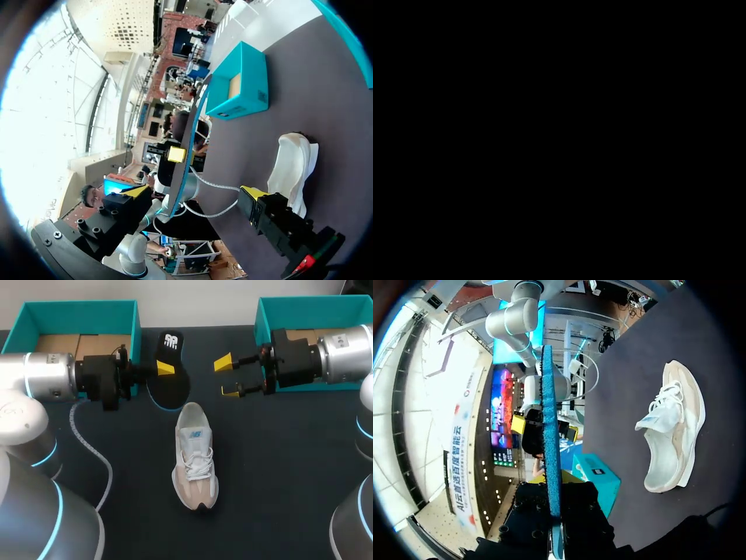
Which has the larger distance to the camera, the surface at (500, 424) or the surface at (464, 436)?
surface at (500, 424)
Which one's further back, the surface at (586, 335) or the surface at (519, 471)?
surface at (519, 471)
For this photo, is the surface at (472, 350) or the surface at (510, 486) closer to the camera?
surface at (472, 350)
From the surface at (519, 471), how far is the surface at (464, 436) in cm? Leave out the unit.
383
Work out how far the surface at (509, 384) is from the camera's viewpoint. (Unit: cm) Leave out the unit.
606
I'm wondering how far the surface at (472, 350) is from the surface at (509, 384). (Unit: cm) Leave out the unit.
284
